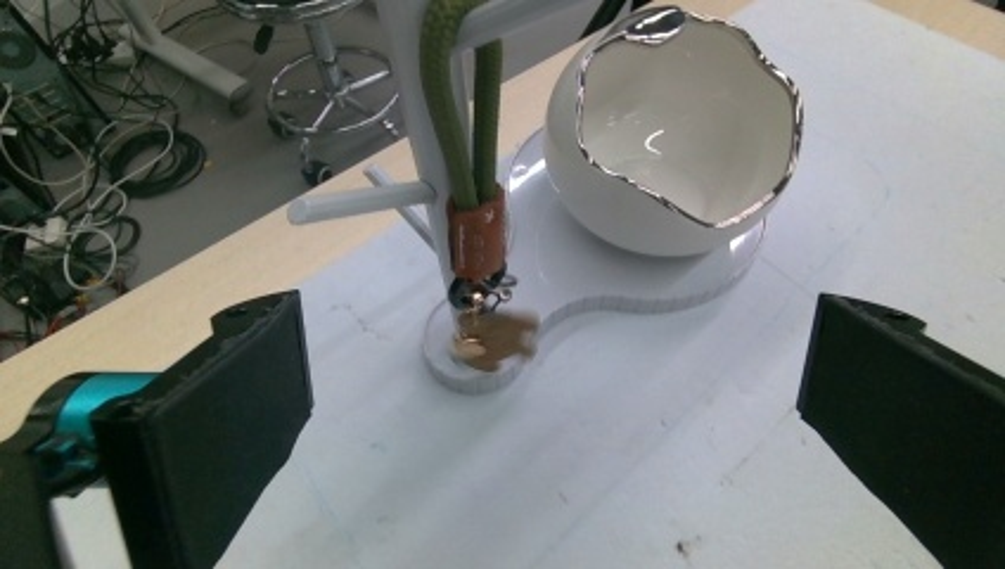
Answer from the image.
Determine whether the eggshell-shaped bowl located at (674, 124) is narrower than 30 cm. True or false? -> True
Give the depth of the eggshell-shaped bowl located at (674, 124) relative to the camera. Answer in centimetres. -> 31.5
